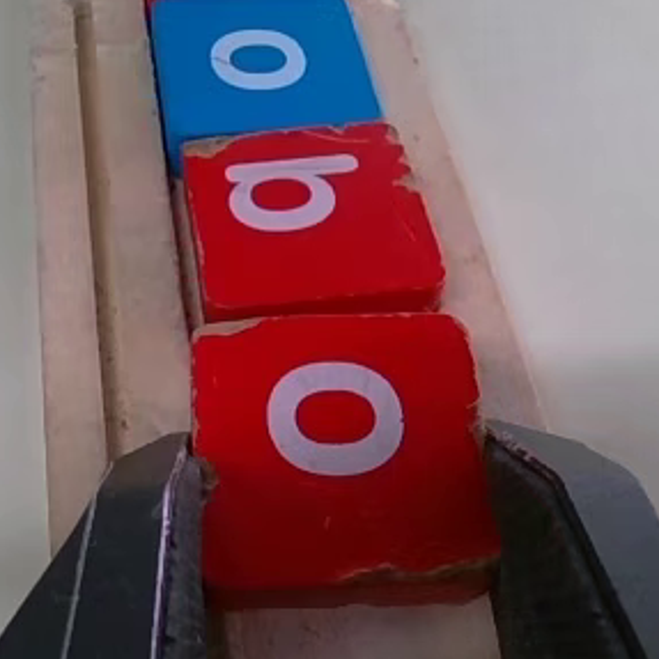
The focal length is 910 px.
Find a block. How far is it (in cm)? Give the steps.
Pixel: (251, 63)
Edge pixels: (159, 87), (355, 36)
Apparent span = sqrt((355 - 159)^2 + (87 - 36)^2) = 203 px
True span ≈ 3.1 cm
Depth = focal length * true span / apparent span = 910 * 3.1 / 203 = 13.9 cm
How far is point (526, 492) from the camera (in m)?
0.081
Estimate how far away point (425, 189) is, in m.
0.132
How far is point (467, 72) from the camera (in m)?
0.152
